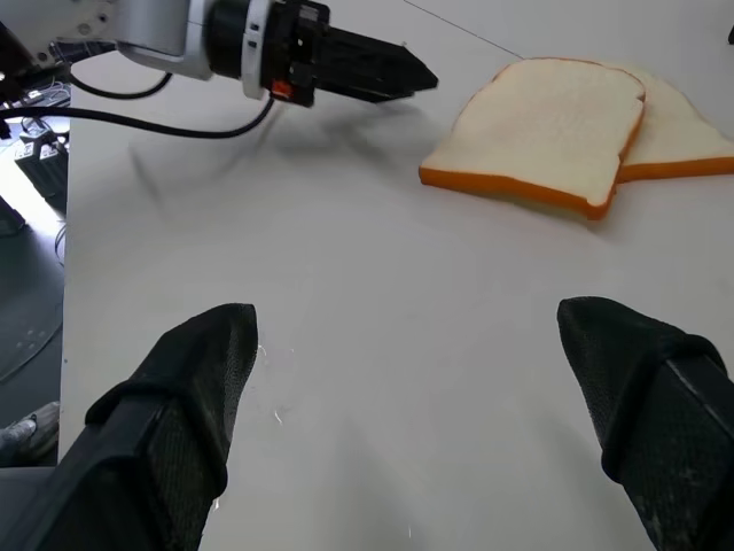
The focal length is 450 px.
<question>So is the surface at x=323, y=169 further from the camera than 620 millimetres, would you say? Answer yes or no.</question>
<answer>No.</answer>
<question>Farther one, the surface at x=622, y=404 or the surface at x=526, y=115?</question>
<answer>The surface at x=526, y=115.</answer>
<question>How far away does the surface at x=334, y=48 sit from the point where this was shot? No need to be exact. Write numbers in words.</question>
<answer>Two hundred seventy-nine millimetres.</answer>
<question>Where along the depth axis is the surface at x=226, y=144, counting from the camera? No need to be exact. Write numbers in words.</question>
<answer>Three hundred fifty millimetres.</answer>
